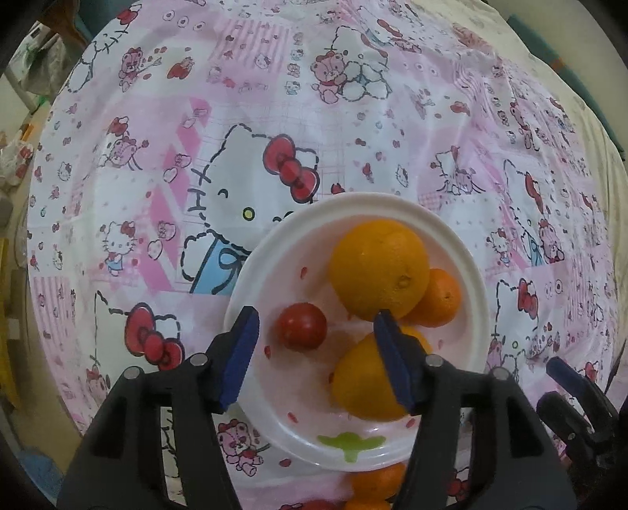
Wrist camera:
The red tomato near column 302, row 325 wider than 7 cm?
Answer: No
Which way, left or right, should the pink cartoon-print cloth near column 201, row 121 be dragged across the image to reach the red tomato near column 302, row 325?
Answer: Right
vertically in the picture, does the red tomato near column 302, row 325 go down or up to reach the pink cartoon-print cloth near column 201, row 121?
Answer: Up
